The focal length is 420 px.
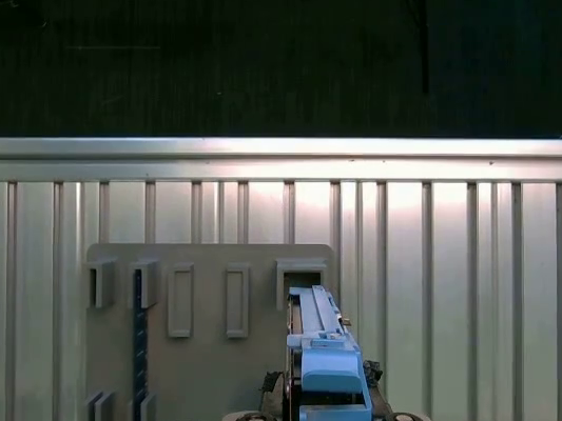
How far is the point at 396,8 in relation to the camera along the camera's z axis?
1.181 meters

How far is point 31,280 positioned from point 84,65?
1017mm

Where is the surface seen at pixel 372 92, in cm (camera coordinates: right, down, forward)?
(25.9, -33.5, 117.7)

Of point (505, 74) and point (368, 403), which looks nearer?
point (368, 403)

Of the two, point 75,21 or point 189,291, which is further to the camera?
point 75,21

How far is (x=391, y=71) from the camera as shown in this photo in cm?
117.7

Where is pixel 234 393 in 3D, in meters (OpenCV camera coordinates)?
(-0.039, 0.153, 0.347)

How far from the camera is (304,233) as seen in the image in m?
0.358

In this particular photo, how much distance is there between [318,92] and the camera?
1.181 m

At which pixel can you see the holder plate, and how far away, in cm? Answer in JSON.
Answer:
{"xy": [206, 379], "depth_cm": 34.7}

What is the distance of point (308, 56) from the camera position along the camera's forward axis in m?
1.184

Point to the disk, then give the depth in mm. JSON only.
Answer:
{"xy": [321, 364], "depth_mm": 132}

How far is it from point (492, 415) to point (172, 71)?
112.8 cm

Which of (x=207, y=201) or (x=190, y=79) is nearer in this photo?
(x=207, y=201)

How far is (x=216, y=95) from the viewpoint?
1.187 m

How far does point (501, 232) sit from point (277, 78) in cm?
93.8

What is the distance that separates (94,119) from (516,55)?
3.988ft

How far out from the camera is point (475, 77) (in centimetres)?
117.4

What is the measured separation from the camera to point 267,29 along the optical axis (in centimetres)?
119.0
